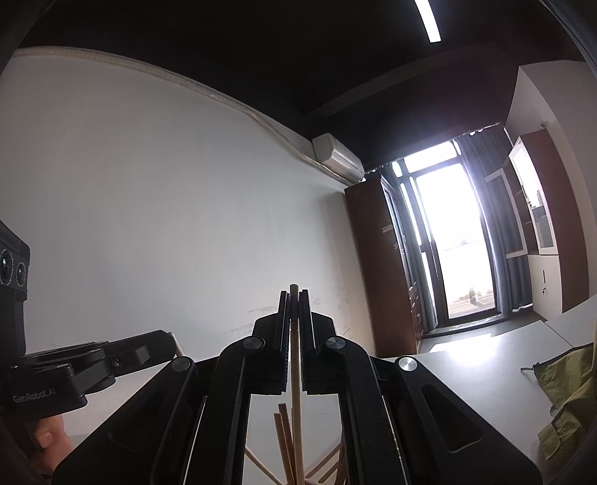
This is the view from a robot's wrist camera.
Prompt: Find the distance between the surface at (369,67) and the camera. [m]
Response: Depth: 1.61 metres.

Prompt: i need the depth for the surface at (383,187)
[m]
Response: I'd estimate 2.10 metres.

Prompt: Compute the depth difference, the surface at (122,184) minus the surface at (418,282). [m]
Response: About -1.86 metres.

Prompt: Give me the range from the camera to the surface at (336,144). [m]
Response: Roughly 2.08 metres from the viewpoint.

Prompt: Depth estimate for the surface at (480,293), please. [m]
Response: 2.27 metres from the camera.

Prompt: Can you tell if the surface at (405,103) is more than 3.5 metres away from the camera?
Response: no

